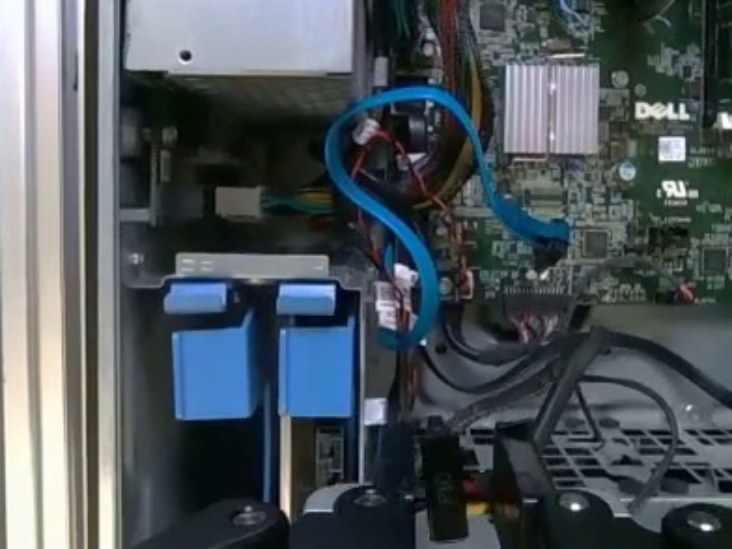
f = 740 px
What's the 3D distance the surface at (542, 28) to the surface at (187, 109)?
A: 0.337 meters
B: 0.054 meters
C: 0.183 meters
D: 0.099 meters
Answer: C: 0.183 meters
delta depth the surface at (658, 295) vs the surface at (187, 109)?
A: 0.113 meters
B: 0.055 meters
Answer: A: 0.113 meters
From the camera, how far is the surface at (439, 98)?
A: 0.469 meters
B: 0.161 meters
C: 0.230 meters
D: 0.328 meters
Answer: C: 0.230 meters
Range to the surface at (533, 525)?
A: 0.118 meters
B: 0.083 meters
Answer: A: 0.118 meters
How far is the surface at (421, 219) from me, looking through this camera?
A: 1.370 meters
B: 0.343 meters
C: 0.686 meters
Answer: B: 0.343 meters
